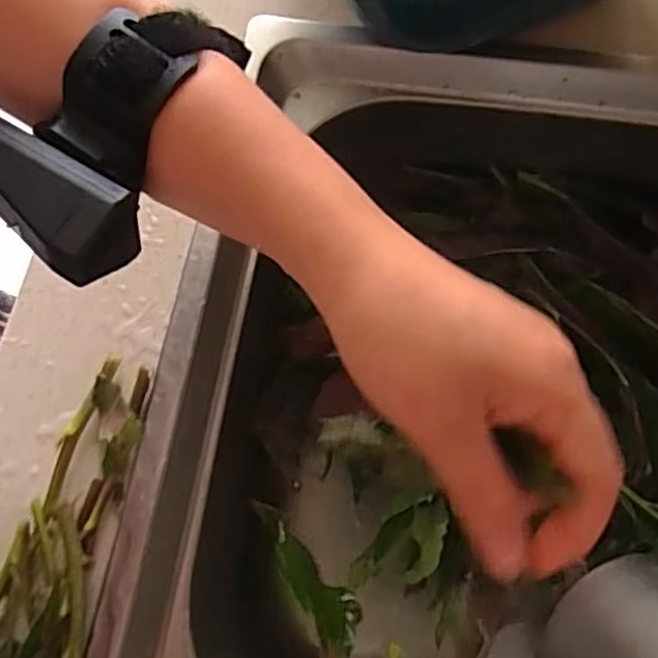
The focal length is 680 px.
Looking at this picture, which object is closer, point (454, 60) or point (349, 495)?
point (454, 60)

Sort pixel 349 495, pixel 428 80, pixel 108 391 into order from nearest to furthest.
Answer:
pixel 108 391 → pixel 428 80 → pixel 349 495

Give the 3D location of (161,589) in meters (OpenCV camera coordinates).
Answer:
(-0.082, 0.124, 0.372)

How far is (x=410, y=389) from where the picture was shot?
0.219m

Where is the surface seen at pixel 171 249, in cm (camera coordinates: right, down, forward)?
(-9.2, -5.0, 40.3)

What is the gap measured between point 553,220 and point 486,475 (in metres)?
0.313

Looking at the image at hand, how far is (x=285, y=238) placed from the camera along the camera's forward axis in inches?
9.03

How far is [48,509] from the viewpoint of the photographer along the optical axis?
366 millimetres

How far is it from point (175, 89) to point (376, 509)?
31.6 centimetres

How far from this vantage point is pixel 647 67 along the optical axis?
0.397 metres

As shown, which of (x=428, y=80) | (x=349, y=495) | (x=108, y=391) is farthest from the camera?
(x=349, y=495)

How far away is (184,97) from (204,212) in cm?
4.7

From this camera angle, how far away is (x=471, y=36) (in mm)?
386

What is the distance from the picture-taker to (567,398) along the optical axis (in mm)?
216

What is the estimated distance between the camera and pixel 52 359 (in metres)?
0.395

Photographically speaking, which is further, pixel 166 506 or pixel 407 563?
pixel 407 563

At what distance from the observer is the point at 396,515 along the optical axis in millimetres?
460

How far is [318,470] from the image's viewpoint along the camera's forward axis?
0.466 meters

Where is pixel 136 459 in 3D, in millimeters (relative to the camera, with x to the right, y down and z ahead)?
(-97, 62, 370)

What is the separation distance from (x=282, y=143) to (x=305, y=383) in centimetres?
27.5

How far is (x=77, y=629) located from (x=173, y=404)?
0.351 feet

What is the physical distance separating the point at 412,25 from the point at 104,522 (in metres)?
0.315

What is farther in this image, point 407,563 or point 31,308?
point 407,563
